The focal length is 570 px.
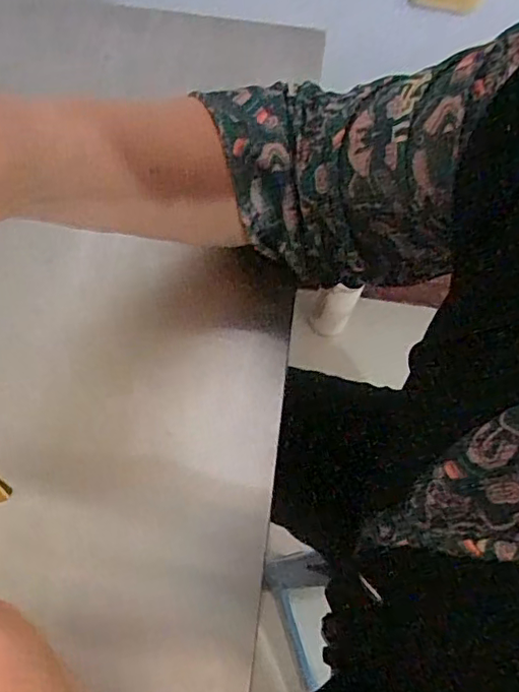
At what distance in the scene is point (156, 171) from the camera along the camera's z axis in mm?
296

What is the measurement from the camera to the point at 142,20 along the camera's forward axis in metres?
0.530

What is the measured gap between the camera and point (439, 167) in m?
0.297

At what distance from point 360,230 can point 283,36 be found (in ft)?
0.974

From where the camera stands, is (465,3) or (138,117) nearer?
(138,117)

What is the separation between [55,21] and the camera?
0.500m

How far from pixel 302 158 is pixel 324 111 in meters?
0.027

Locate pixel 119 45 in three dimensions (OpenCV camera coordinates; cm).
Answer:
(-12.7, -26.8, 52.0)

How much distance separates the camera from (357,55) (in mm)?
810

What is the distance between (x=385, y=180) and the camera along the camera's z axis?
1.035 feet

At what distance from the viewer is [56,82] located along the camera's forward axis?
50.1cm

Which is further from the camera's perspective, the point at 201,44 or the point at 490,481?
the point at 201,44

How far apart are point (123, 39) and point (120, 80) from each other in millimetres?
35

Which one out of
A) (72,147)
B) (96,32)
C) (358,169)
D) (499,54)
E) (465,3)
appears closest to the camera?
(72,147)

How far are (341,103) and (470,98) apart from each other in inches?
3.04

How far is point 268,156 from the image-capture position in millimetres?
338

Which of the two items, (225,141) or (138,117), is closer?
(138,117)

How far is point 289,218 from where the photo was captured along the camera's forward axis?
360 millimetres

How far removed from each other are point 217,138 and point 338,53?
0.572 meters

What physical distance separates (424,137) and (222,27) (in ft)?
1.098

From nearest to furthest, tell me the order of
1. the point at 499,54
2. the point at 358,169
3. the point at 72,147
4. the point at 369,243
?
1. the point at 72,147
2. the point at 499,54
3. the point at 358,169
4. the point at 369,243

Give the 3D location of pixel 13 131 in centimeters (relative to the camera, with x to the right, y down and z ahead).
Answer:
(-9.6, -8.3, 22.0)

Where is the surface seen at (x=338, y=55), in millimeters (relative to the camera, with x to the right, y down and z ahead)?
(104, -391, 811)
